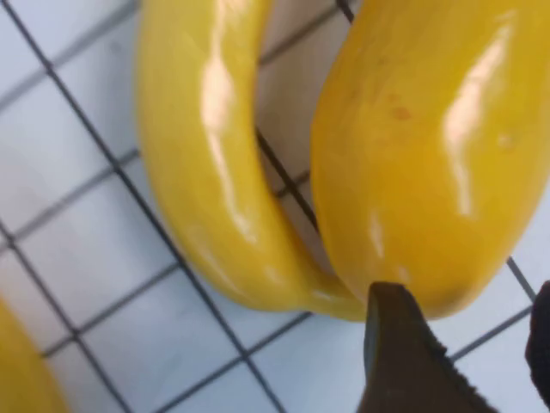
Tell me the distance between the camera and the plump orange-yellow fruit located at column 430, row 146. (Unit: cm) Digits only.

11.6

Length of the straight line joining the plump orange-yellow fruit located at column 430, row 146 and the spot at pixel column 125, row 64 in cm? Digits only.

11.2

For the spot at pixel column 301, row 27 and the spot at pixel column 237, row 107, how much farther from the camera is the first in cm? Digits only.

3.1

